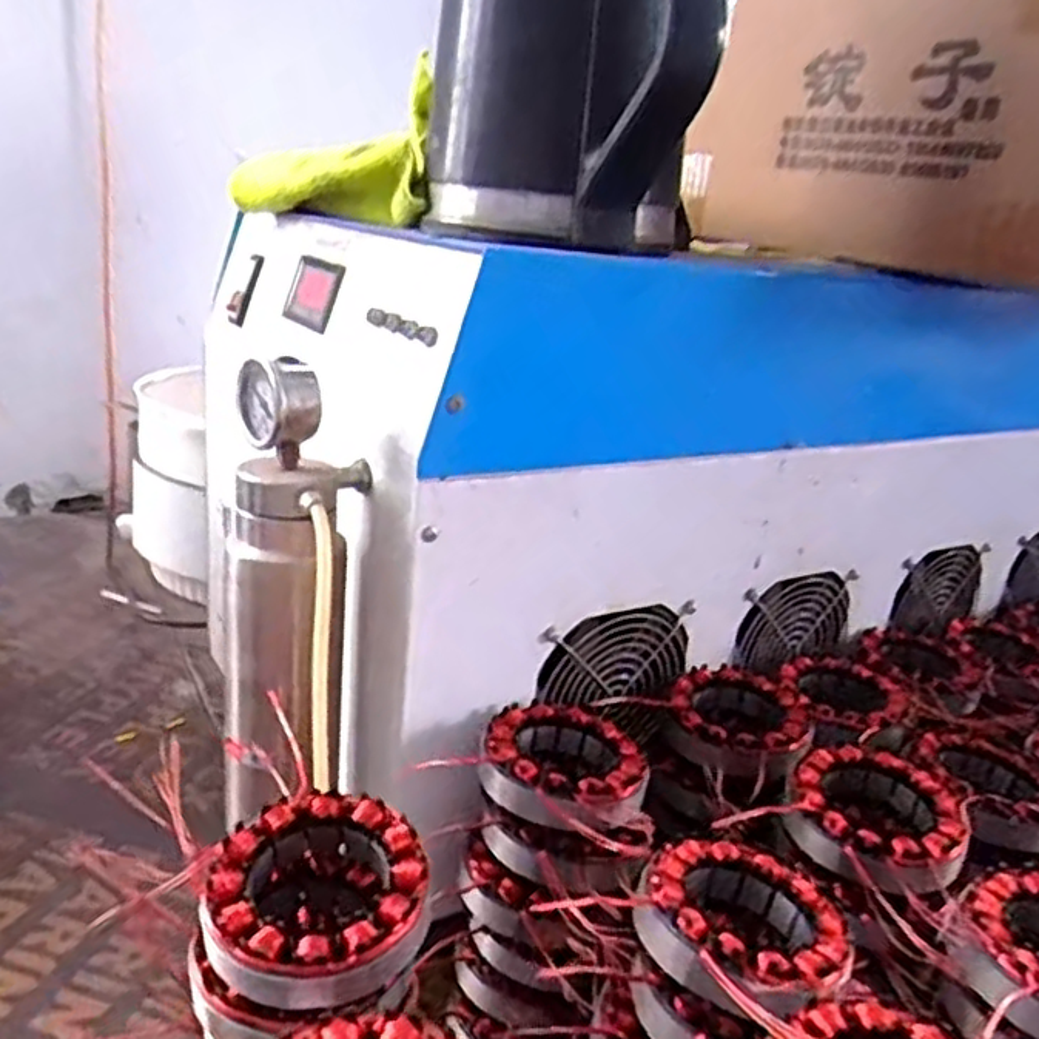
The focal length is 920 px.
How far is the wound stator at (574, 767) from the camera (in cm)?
48.6
